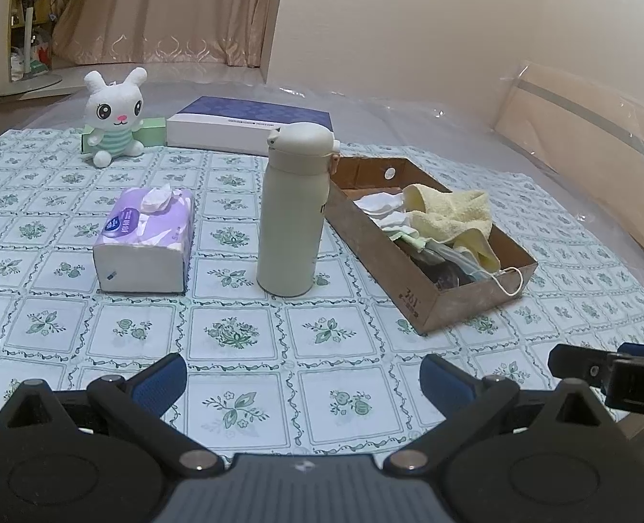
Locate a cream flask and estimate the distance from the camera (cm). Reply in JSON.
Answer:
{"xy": [290, 210], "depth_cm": 33.7}

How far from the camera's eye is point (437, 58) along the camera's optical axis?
4.619ft

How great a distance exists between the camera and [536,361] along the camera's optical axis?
370 millimetres

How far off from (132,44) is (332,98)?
4.541 ft

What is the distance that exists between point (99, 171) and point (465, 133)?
132.2 cm

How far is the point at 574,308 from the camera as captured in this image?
0.490m

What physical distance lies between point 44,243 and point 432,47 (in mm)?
1631

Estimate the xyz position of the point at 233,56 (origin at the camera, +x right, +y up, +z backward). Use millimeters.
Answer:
(-500, 1203, -1814)

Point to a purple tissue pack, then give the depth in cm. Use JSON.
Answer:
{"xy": [145, 244], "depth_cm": 31.5}

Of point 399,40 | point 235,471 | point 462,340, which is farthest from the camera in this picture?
point 399,40

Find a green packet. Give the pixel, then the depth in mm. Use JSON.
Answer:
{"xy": [150, 131], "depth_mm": 643}

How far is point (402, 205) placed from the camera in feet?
1.634

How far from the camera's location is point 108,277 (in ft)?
1.058

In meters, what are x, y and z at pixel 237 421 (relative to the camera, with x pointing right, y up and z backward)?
(-0.066, -0.127, -0.260)

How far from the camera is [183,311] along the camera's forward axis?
342 mm

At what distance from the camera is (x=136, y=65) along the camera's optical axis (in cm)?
163.7

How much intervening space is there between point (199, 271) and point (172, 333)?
0.323ft

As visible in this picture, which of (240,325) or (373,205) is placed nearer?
(240,325)

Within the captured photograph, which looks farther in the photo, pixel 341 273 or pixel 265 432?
pixel 341 273

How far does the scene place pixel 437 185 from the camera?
59.2 cm

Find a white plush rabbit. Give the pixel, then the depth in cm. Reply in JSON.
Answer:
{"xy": [114, 119], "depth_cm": 52.5}
